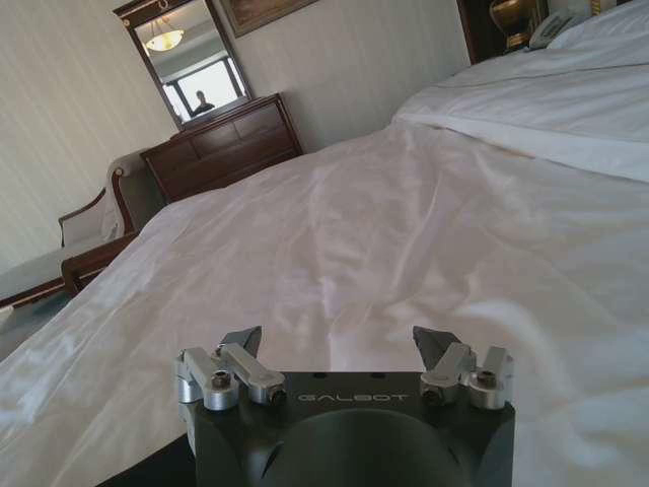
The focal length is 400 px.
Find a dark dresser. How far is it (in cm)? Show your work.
Location: (254, 137)
Opposite edges: (155, 178), (290, 121)
Size in the image = √((290 - 155)² + (178 - 121)²) = 147 px
Real size ≈ 113.6 cm
Depth = focal length × real size / size in the image = 400 × 113.6 / 147 = 309.1 cm
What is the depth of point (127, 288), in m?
0.85
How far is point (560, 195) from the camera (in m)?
0.51
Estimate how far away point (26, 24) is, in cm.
307.9
